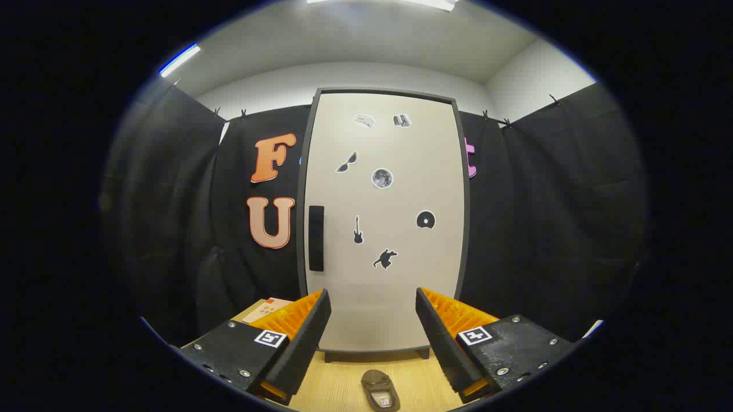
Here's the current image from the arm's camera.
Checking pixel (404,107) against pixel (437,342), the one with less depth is pixel (437,342).
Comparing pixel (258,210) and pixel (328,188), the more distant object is pixel (258,210).
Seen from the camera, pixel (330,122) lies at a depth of thirty-eight centimetres.
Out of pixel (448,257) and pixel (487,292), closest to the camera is pixel (448,257).
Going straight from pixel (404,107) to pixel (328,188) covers twenty-eight centimetres.
